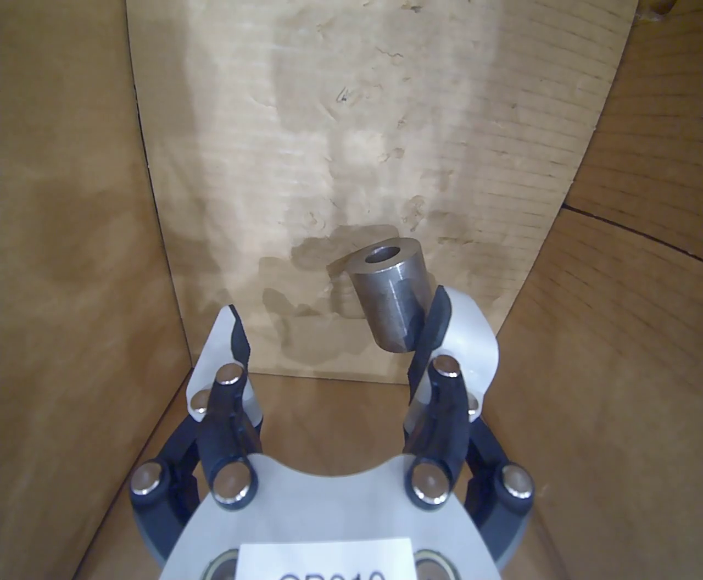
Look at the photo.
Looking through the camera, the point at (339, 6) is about 4 inches away.
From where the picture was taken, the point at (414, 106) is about 5 inches away.
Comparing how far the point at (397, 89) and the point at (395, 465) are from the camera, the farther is the point at (397, 89).
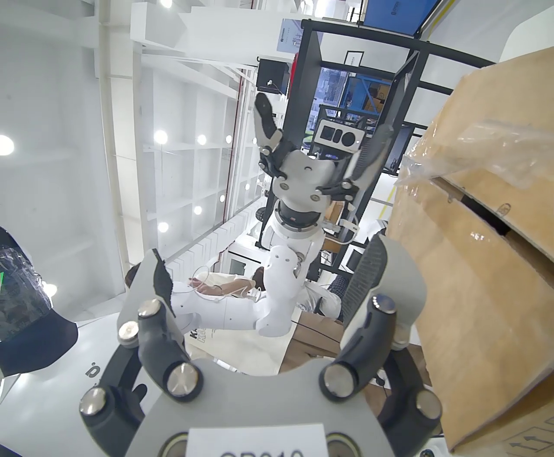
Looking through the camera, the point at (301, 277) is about 16 inches away.
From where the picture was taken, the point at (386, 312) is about 3 inches away.
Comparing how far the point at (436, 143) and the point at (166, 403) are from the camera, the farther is the point at (436, 143).
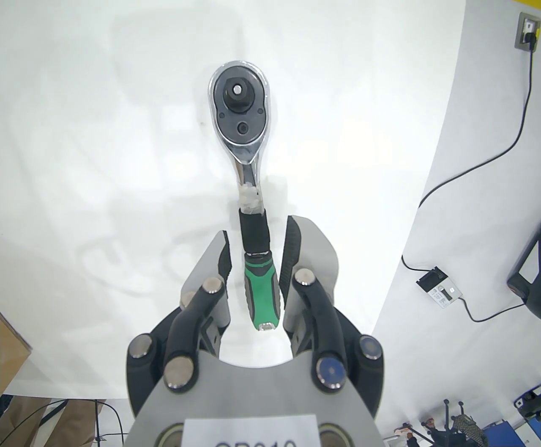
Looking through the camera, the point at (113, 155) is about 5 inches away.
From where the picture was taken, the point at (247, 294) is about 6 inches away.
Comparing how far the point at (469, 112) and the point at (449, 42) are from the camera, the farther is the point at (469, 112).
